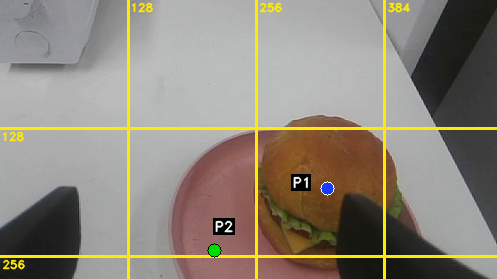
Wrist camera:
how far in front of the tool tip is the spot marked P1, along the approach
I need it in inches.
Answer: 6.6
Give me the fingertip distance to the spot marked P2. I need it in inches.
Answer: 10.4
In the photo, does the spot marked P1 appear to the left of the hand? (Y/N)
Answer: N
